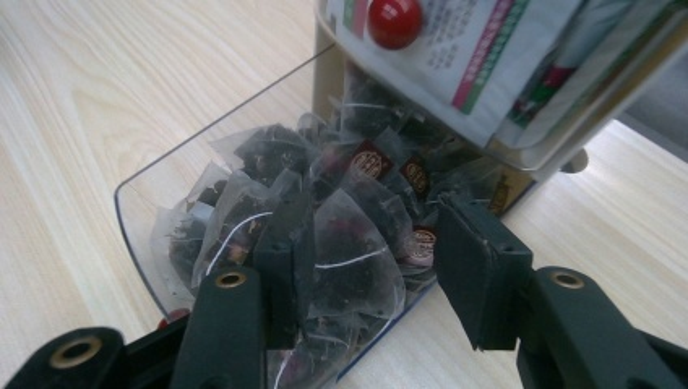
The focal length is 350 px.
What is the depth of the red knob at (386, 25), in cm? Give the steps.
Physical size ≈ 1.6 cm
Endpoints: (367, 25), (421, 25)
Apparent size = 421 - 367 = 54 px
Distance = focal length × physical size / apparent size = 350 × 1.6 / 54 = 10.4 cm
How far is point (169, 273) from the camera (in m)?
0.148
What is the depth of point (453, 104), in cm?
12.1
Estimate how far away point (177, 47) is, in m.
0.304
